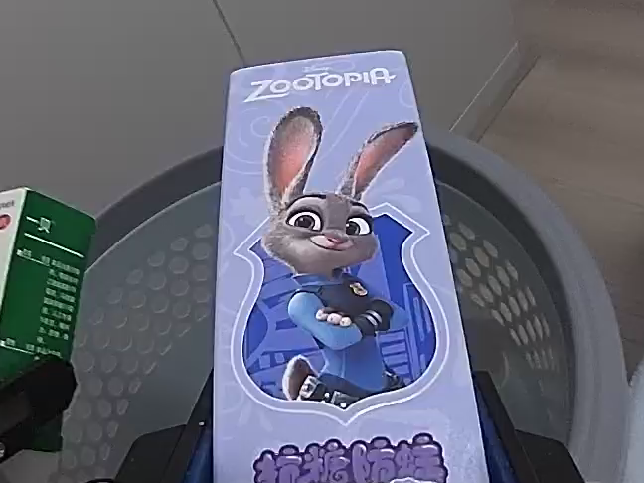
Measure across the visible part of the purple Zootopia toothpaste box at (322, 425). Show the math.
Actual span ≈ 4.3 cm
Edges: (214, 437), (476, 410)
Span in pixels = √((476 - 214)² + (437 - 410)²) = 263 px
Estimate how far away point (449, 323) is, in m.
0.10
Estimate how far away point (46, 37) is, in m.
0.40
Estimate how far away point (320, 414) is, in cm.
9.5
